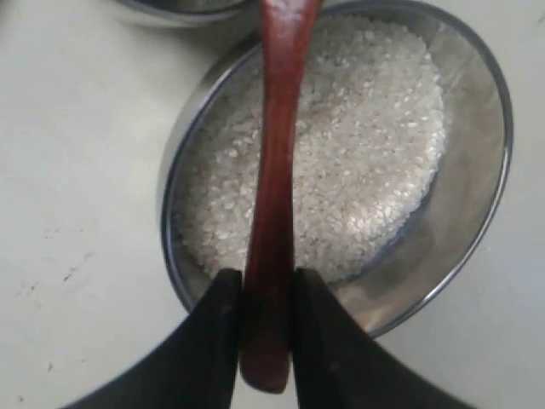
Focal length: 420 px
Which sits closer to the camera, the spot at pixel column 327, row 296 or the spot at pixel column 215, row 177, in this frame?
The spot at pixel column 327, row 296
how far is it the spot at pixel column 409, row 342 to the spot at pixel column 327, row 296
242 mm
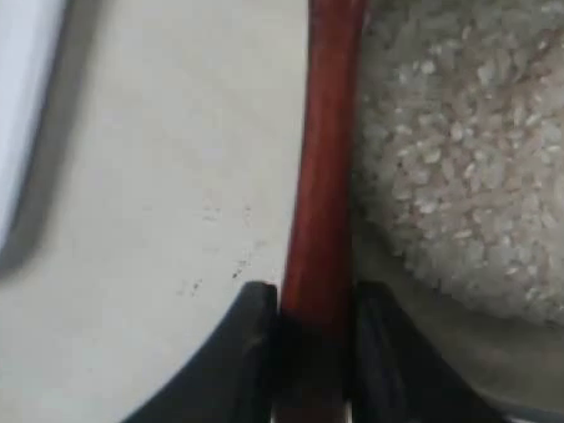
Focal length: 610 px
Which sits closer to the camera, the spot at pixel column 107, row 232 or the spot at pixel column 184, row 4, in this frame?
The spot at pixel column 184, row 4
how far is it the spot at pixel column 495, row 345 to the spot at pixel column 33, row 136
143 mm
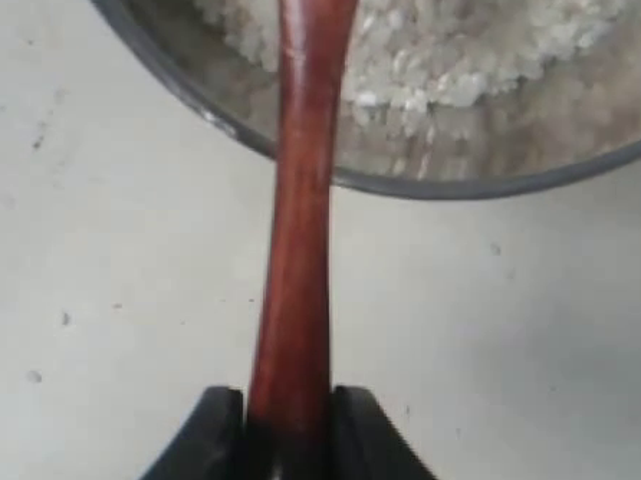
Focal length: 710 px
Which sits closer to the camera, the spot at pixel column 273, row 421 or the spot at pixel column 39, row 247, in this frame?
The spot at pixel column 273, row 421
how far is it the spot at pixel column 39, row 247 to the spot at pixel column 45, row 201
14 mm
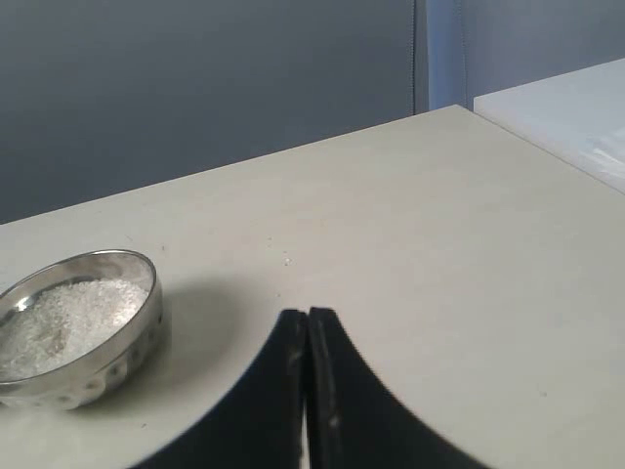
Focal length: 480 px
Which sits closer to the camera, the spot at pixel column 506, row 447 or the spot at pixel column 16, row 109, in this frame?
The spot at pixel column 506, row 447
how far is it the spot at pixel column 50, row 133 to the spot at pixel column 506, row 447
831 mm
